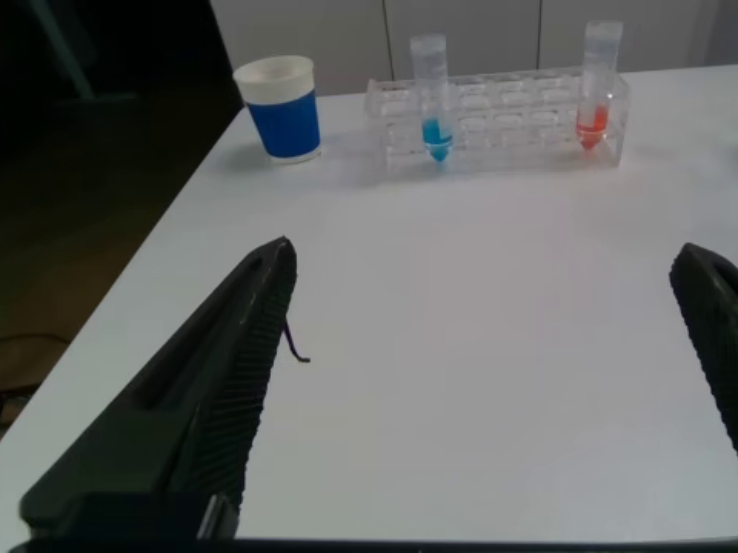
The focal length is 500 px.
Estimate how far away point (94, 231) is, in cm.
189.6
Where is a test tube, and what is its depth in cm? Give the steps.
Pixel: (431, 43)
Endpoints: (427, 36), (437, 160)
Size in pixels = √((437 - 427)² + (160 - 36)²) = 124 px
Physical size ≈ 10.8 cm
Distance from the camera = focal length · physical size / size in pixels = 500 · 10.8 / 124 = 43.5 cm
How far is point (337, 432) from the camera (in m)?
0.280
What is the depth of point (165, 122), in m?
2.659
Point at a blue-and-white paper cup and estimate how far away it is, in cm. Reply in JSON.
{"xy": [277, 83], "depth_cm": 46.6}
